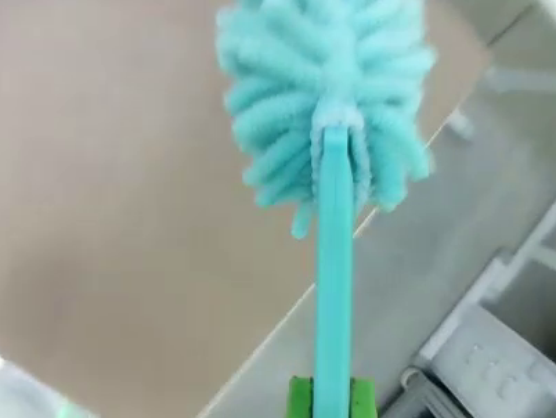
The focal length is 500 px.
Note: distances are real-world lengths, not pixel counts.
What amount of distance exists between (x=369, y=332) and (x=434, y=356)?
0.251 metres

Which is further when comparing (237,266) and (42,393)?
(42,393)

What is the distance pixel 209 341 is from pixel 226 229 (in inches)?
4.86

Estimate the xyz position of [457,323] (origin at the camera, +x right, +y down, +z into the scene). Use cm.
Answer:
(59.7, 37.3, 155.8)

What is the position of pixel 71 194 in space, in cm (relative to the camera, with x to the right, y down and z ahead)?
(-19.9, -1.7, 45.5)

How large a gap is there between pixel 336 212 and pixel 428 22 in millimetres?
433

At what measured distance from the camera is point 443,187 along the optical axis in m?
1.501

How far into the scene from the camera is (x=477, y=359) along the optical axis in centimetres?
143.1

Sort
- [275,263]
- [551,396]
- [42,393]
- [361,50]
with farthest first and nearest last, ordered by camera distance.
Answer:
[551,396] > [42,393] > [275,263] > [361,50]

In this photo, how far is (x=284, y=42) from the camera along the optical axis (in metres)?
0.132

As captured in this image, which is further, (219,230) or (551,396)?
(551,396)

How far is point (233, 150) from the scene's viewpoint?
47.6 cm

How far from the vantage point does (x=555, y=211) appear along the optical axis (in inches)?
62.94

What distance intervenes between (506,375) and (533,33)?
109.9 centimetres

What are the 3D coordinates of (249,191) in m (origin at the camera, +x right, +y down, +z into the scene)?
(-0.028, -0.017, 0.488)

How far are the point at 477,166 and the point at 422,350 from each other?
2.098ft

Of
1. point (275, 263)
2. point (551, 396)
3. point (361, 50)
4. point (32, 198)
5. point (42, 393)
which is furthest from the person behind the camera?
point (551, 396)

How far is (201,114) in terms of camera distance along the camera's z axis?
0.464 metres

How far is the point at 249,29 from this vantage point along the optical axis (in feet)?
0.448

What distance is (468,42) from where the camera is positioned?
49.6 cm

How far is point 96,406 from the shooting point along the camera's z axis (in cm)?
50.5

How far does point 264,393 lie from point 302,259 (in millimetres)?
1186

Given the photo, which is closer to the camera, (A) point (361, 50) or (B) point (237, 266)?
(A) point (361, 50)
